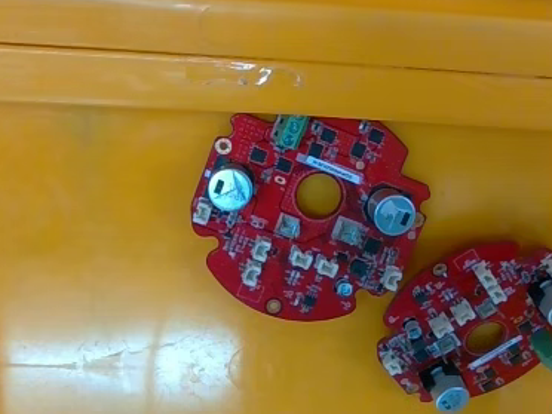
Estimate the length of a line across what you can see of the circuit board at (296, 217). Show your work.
True size: about 9.3 cm
Edges: (191, 211), (421, 225)
Size in the image = sqrt((421 - 191)^2 + (225 - 211)^2) = 230 px
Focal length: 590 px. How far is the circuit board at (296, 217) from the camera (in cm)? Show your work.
Depth = focal length * true size / size in the image = 590 * 9.3 / 230 = 23.9 cm
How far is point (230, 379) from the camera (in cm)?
27.1
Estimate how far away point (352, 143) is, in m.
0.223
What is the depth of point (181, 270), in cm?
24.7
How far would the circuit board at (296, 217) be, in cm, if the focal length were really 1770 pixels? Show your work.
Depth = focal length * true size / size in the image = 1770 * 9.3 / 230 = 71.6 cm
